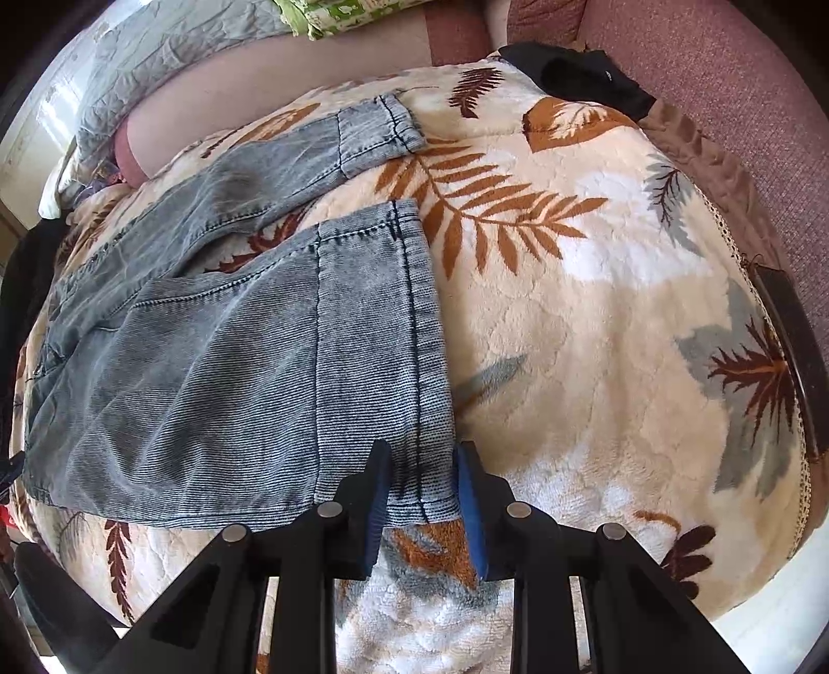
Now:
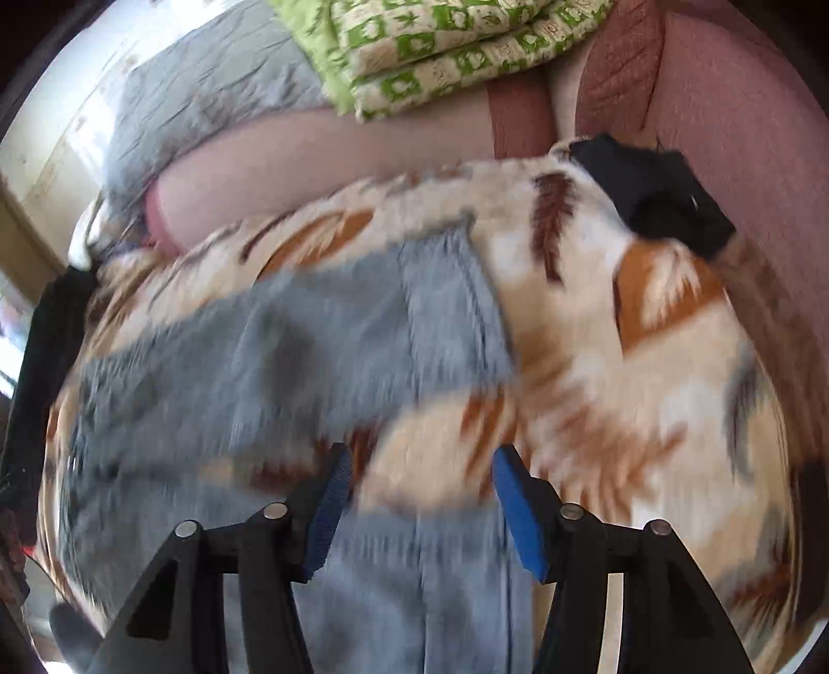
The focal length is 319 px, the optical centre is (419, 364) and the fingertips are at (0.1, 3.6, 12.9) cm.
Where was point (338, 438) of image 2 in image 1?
[270, 226]
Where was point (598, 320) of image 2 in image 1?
[508, 134]
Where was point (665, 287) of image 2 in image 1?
[573, 117]
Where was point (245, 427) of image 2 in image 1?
[193, 235]
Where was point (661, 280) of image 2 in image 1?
[570, 114]
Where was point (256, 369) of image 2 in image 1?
[208, 197]
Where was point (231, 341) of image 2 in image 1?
[190, 200]
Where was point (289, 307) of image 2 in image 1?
[242, 158]
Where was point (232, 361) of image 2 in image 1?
[188, 207]
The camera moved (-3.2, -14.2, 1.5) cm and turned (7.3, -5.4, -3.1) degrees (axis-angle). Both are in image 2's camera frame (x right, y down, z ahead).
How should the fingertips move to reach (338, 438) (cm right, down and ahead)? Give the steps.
Match in image 1: (270, 226)
Lens distortion: too large to triangulate
Depth: about 22.4 cm
Right of the camera: about -6.0 cm
Down from the camera: about 5.4 cm
Offset = (right, down, depth) - fingertips = (-6.0, 5.4, 22.4) - (0.1, 3.6, 12.9) = (-6.1, 1.8, 9.5) cm
Between the fingers? no
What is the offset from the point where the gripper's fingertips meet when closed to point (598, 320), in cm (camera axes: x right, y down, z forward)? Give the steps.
Match in image 1: (508, 134)
Lens distortion: too large to triangulate
Depth: about 23.0 cm
Right of the camera: about 14.7 cm
Down from the camera: about -3.7 cm
Offset = (right, down, depth) - fingertips = (14.7, -3.7, 23.0) - (0.1, 3.6, 12.9) = (14.6, -7.3, 10.1) cm
Between the fingers? no
